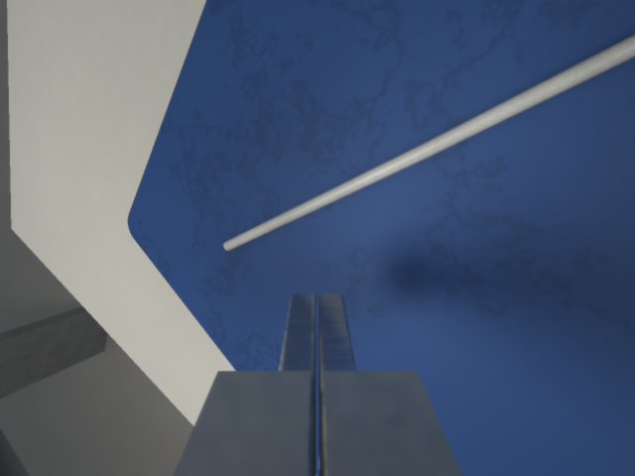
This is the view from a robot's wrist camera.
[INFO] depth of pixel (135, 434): 1964 mm
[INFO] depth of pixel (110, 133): 209 mm
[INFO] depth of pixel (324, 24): 125 mm
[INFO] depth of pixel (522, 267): 107 mm
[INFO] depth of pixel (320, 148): 136 mm
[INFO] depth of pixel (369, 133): 124 mm
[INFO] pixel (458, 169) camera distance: 111 mm
